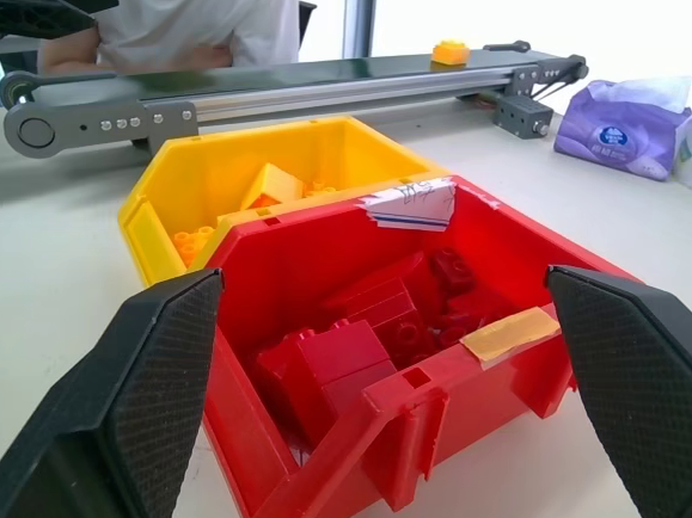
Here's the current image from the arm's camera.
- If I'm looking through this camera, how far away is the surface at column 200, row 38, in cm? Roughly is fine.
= 90
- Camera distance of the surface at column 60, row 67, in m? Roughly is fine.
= 0.85
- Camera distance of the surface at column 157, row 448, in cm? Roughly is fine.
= 7
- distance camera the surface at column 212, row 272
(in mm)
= 97
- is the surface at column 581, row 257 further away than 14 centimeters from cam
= Yes
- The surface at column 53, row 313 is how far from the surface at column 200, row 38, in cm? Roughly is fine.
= 77
